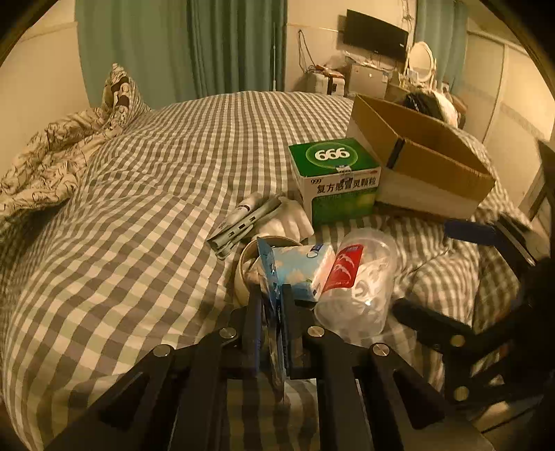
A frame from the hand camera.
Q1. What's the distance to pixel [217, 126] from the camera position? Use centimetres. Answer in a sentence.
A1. The distance from the camera to pixel [217, 126] is 41.3 centimetres.

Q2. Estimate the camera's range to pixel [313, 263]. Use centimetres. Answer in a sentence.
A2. The range from the camera to pixel [313, 263] is 17.1 centimetres.

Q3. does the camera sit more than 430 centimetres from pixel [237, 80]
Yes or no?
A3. no

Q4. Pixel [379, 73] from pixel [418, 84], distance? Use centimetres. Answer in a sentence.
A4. As the crow flies, pixel [379, 73] to pixel [418, 84] is 61.4 centimetres.

